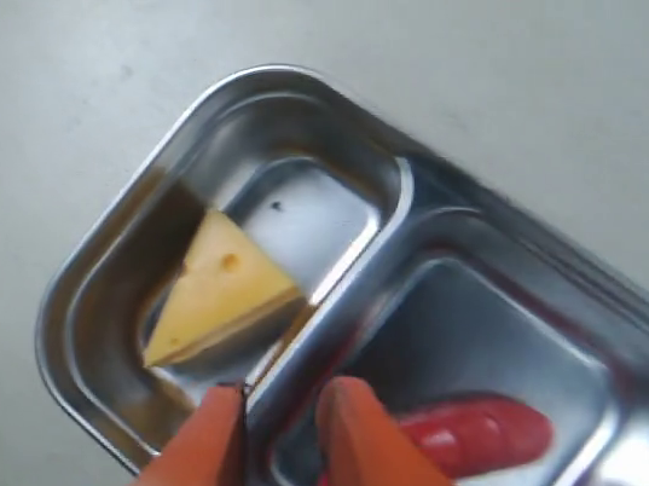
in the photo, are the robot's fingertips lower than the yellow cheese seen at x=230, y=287 Yes.
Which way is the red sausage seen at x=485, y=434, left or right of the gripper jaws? That's right.
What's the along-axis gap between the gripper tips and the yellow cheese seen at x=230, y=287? I'd say 12 centimeters.
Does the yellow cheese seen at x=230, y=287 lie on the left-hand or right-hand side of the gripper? Left, I think.
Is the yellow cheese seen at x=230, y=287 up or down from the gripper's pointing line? You'd move down.
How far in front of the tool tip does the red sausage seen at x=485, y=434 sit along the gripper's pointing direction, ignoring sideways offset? Close to 9 centimeters.
